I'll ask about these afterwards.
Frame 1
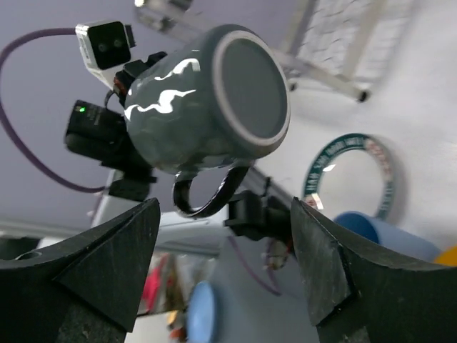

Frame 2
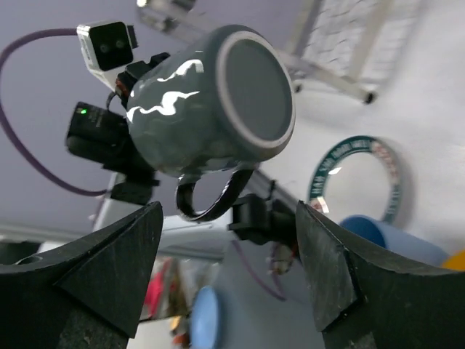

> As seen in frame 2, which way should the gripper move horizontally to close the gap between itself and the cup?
right
